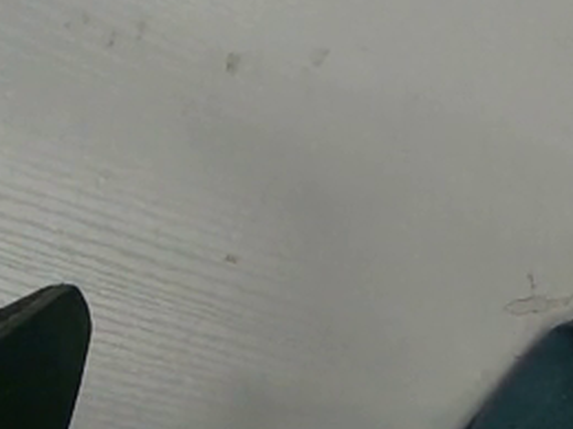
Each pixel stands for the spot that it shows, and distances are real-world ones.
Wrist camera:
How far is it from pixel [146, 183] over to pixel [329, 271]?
6.2 cm.

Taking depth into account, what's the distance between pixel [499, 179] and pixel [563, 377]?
7.1 cm.

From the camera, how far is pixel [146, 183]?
26.0 cm.

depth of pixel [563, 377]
28.6 cm.

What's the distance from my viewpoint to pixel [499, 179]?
29.7 cm.

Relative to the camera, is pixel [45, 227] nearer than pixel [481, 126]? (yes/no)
Yes.

